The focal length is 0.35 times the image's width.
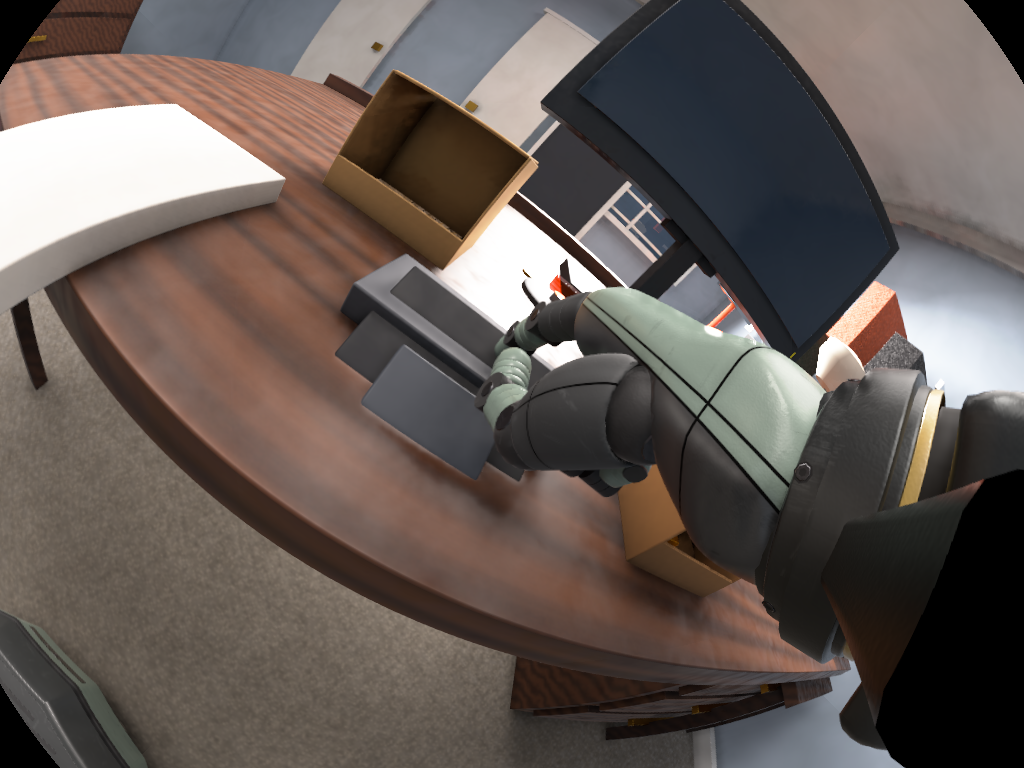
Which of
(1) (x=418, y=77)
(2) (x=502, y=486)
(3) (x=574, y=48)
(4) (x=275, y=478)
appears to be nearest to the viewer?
(4) (x=275, y=478)

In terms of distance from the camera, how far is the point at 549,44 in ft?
6.150

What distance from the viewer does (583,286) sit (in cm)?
69.0

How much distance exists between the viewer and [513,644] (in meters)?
0.165

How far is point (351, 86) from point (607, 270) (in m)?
1.147

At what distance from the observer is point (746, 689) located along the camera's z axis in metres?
0.512

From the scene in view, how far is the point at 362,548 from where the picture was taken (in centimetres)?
12.8

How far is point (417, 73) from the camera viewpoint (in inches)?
84.88

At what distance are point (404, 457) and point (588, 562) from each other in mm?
137

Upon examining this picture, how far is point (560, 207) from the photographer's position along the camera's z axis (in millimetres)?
2623

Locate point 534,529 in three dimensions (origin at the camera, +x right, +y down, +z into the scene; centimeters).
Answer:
(1.4, 8.7, 20.3)

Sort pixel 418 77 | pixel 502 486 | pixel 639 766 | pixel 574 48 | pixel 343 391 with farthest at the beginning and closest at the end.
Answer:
1. pixel 418 77
2. pixel 574 48
3. pixel 639 766
4. pixel 502 486
5. pixel 343 391

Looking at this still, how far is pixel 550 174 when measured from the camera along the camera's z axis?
248.7 centimetres

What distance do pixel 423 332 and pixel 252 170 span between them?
0.211m

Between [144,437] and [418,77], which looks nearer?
[144,437]

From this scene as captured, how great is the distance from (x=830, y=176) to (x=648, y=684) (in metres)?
1.157

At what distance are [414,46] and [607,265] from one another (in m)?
2.659

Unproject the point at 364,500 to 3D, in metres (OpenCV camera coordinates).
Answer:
(-0.066, 0.052, 0.145)

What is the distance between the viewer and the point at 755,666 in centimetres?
24.2

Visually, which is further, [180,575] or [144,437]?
[144,437]

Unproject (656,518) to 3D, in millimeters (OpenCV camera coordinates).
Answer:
(108, 101, 240)

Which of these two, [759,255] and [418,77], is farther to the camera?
[418,77]

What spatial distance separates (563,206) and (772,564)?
297.7cm
